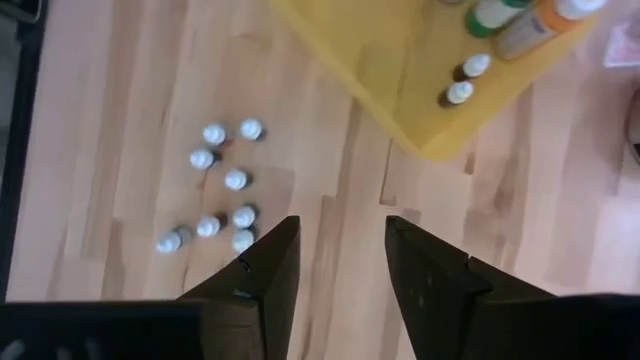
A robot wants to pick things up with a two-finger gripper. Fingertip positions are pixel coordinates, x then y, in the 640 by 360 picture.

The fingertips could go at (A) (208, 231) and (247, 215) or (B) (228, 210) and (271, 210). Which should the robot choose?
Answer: B

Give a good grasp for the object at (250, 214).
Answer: [[239, 196], [260, 230]]

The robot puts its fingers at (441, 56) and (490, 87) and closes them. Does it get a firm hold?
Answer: Yes

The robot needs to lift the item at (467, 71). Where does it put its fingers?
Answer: [[448, 59], [483, 84]]

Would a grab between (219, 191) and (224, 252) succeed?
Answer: Yes

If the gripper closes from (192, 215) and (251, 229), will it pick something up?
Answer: No

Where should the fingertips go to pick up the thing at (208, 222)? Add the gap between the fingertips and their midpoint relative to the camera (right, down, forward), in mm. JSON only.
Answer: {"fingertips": [[208, 204], [226, 240]], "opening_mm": 39, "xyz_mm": [-98, 43, 317]}

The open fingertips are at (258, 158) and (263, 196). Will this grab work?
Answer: No

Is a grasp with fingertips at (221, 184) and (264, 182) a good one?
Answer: Yes

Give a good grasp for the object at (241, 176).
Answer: [[240, 160], [244, 199]]

